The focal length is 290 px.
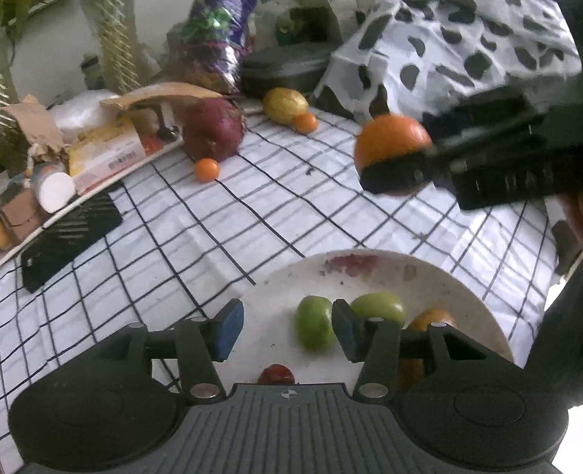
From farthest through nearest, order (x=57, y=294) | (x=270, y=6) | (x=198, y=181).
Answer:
1. (x=270, y=6)
2. (x=198, y=181)
3. (x=57, y=294)

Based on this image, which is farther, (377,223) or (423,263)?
(377,223)

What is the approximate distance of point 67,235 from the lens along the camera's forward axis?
25.0 cm

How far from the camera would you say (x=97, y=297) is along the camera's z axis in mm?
211

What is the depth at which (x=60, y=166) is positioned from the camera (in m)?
0.290

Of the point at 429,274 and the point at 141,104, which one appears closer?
the point at 429,274

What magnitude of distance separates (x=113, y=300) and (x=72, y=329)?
52 millimetres

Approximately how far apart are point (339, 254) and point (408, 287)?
0.058 meters

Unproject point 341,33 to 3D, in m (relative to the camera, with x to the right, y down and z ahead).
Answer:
(0.104, -0.421, 0.476)

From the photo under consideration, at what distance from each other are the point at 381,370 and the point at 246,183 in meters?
0.264

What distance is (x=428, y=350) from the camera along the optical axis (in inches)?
3.14

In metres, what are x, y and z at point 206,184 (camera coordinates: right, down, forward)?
(-0.095, -0.058, 0.305)

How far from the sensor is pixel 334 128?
380 mm

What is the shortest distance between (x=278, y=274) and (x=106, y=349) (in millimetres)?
129

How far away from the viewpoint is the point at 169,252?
0.244m

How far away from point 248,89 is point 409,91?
25.3 centimetres

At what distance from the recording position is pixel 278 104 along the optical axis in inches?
14.10

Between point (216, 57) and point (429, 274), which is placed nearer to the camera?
point (429, 274)

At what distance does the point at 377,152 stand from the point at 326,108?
1.007 feet

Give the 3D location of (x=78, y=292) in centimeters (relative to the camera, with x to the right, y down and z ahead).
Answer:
(-20.3, 5.3, 21.3)

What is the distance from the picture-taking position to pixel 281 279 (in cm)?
18.9

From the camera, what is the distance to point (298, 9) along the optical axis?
18.00 inches

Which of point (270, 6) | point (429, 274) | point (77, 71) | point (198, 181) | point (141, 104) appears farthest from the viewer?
point (77, 71)
